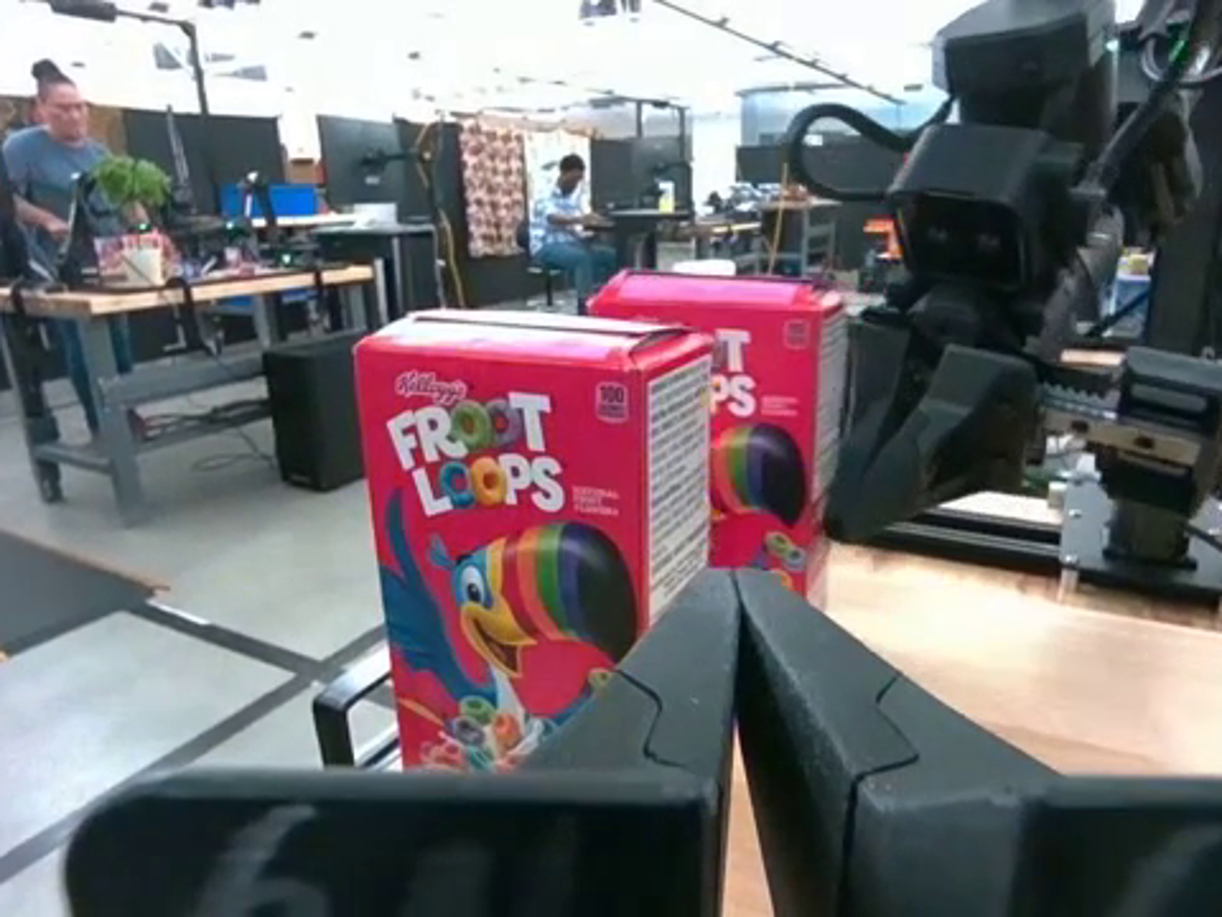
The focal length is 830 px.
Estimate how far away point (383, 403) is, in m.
0.197
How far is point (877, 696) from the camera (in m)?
0.070
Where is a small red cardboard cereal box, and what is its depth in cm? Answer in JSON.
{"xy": [533, 411], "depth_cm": 17.8}
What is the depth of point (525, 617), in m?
0.196
